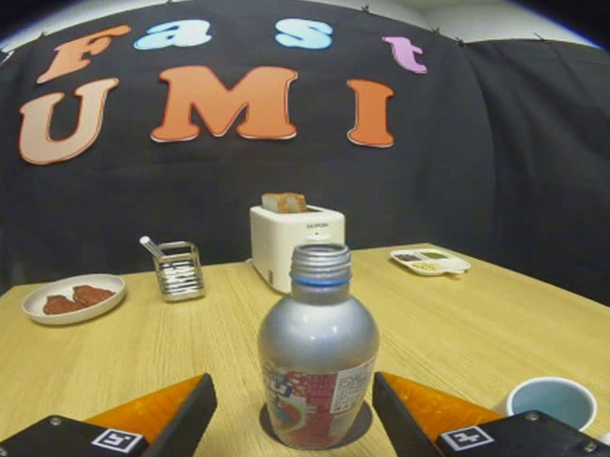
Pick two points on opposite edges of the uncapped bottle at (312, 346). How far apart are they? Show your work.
True size ≈ 6.1 cm
Endpoints: (258, 346), (378, 346)
Apparent size = 378 - 258 = 120 px
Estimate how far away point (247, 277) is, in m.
0.565
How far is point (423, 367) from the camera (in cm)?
28.7
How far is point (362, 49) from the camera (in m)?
0.559
